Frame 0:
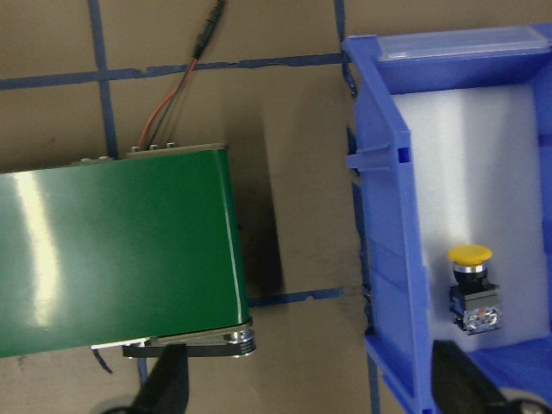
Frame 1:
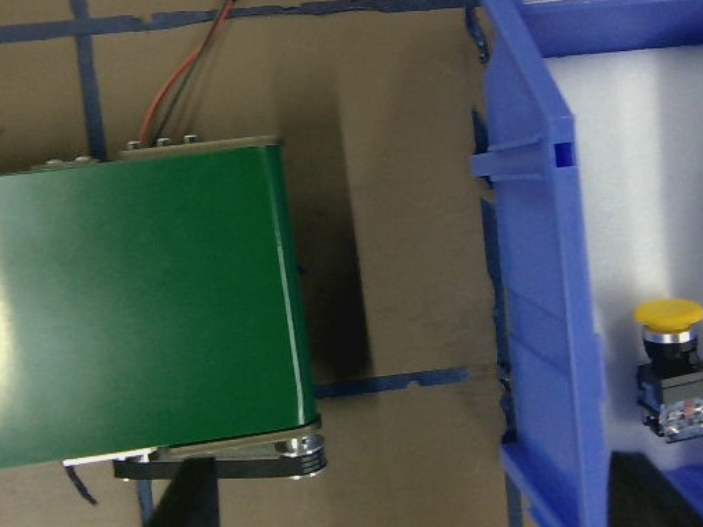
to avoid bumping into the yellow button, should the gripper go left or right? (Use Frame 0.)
left
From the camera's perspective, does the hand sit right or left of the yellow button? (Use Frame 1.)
left
